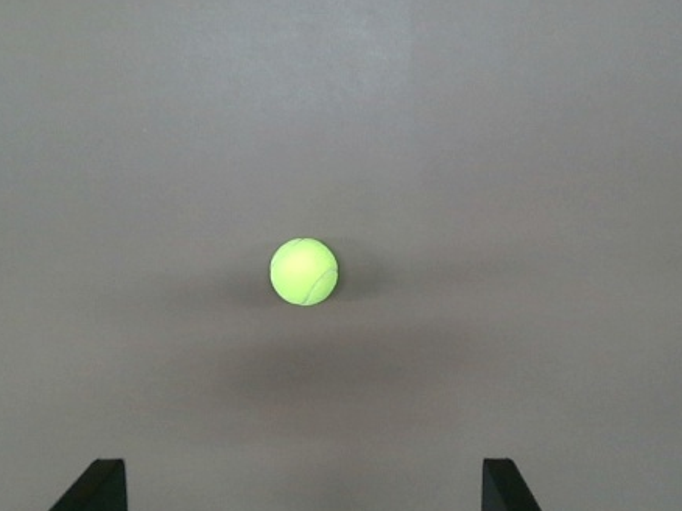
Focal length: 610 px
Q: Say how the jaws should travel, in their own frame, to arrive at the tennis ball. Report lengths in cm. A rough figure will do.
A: 3 cm to the left, 0 cm up and 41 cm forward in the gripper frame.
